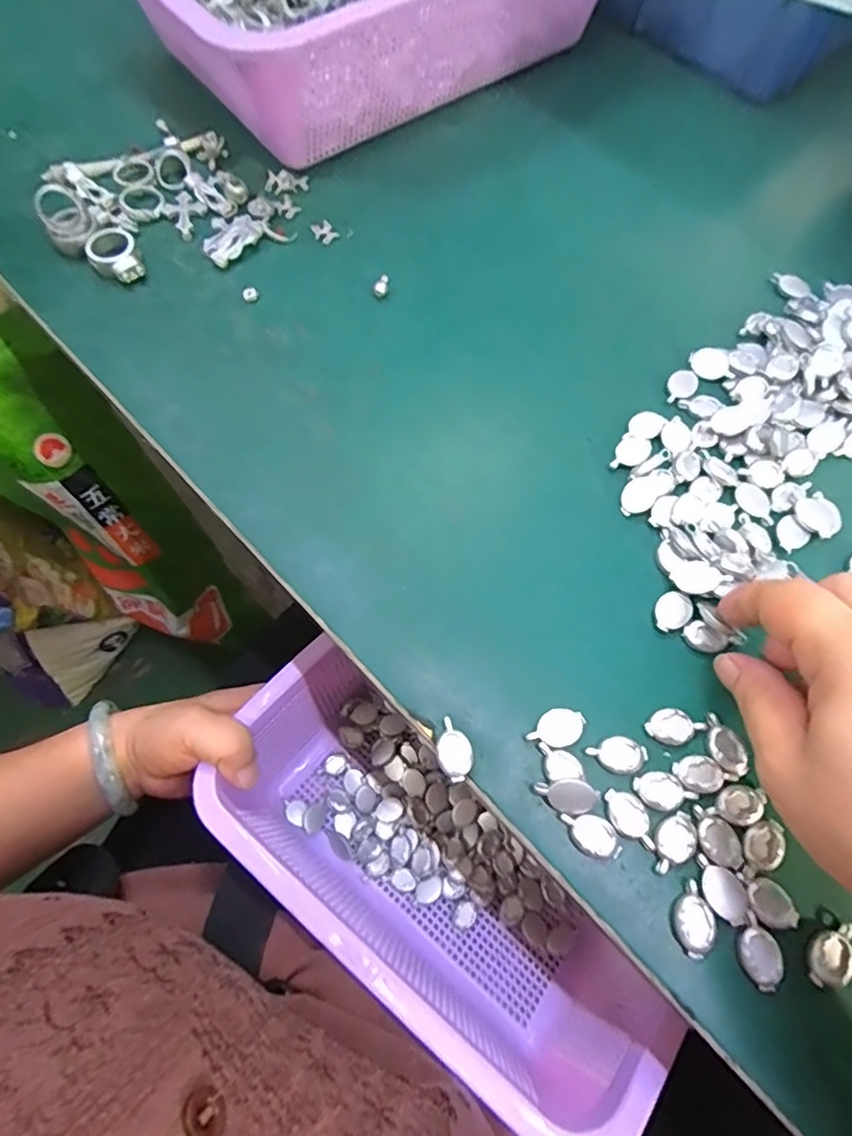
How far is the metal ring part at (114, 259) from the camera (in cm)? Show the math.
Opposite edges: (85, 256), (141, 256)
Physical size ≈ 3.0 cm
Apparent size = 141 - 85 = 56 px
Focal length ≈ 570 px
Depth = focal length * physical size / apparent size = 570 * 3.0 / 56 = 30.5 cm
